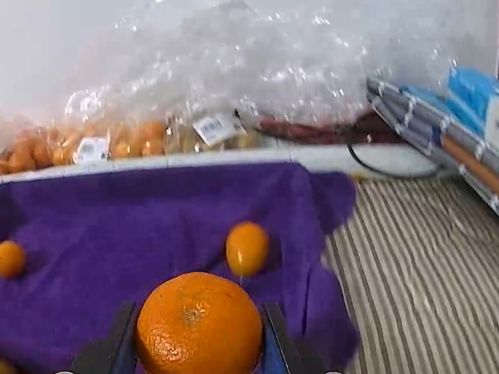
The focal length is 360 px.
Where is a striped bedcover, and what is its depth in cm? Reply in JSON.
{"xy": [454, 312], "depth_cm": 20.4}
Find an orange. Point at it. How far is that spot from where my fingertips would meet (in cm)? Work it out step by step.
Where the fingertips would meet: pixel (201, 320), depth ≈ 12.9 cm
Orange: pixel (199, 328), depth ≈ 9.8 cm
Forward = object depth - fingertip depth = 9.8 - 12.9 = -3.1 cm
Right of the fingertips ≈ -0.1 cm
Down from the fingertips ≈ -0.6 cm
Straight-line distance = √(forward² + right² + down²) = √((-3.1)² + (-0.1)² + (-0.6)²) = 3.2 cm
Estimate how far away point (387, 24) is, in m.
0.379
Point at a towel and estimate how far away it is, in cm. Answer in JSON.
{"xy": [101, 238], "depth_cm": 32.9}
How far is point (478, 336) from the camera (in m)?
0.185
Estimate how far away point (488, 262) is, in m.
0.228
